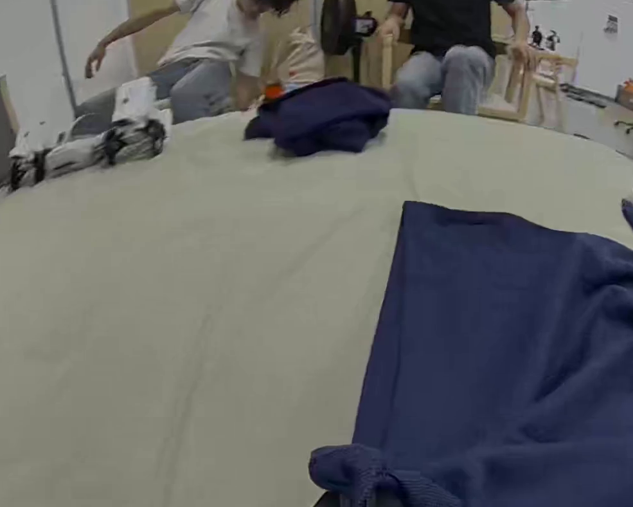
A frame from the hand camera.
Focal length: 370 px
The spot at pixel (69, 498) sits 179 mm from the camera.
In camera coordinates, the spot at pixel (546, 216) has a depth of 446 mm.
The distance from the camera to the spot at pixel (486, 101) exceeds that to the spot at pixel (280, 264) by 929 mm.
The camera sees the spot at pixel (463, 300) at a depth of 300 mm.
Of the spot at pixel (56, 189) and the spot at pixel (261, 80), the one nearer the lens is the spot at pixel (56, 189).
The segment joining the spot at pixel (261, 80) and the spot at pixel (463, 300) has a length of 1848 mm.
